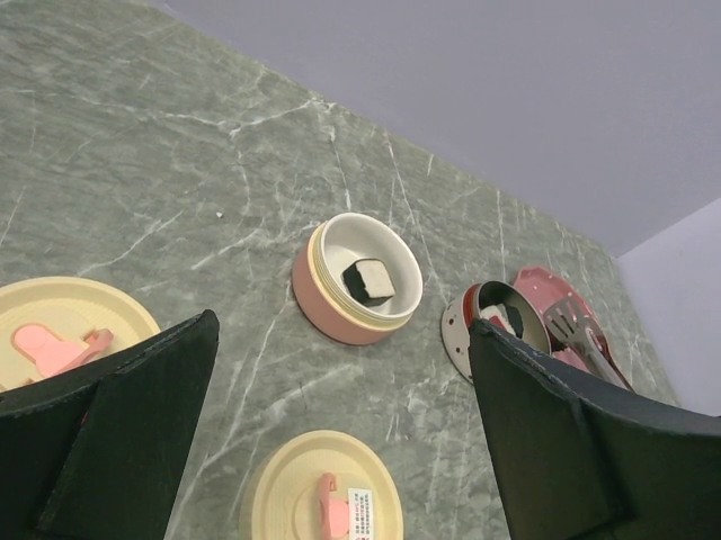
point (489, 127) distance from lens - 0.670 metres.
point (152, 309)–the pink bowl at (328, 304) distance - 0.131 metres.
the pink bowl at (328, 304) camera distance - 0.360 metres.
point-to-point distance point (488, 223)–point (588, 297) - 0.230 metres.
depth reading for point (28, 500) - 0.068 metres.
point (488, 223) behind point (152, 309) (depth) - 0.361 metres.
